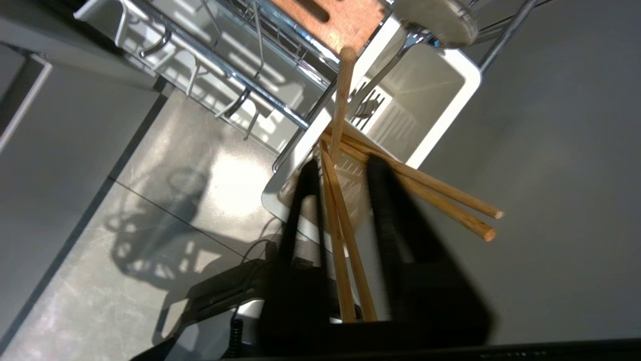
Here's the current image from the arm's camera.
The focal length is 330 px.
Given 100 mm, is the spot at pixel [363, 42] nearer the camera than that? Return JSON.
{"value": false}
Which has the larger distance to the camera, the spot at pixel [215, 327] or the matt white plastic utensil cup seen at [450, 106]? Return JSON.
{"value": "spot at pixel [215, 327]"}
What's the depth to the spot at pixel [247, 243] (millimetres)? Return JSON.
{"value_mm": 840}
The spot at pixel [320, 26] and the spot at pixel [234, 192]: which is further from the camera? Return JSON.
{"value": "spot at pixel [234, 192]"}
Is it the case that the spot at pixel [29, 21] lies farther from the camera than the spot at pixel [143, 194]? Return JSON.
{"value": false}
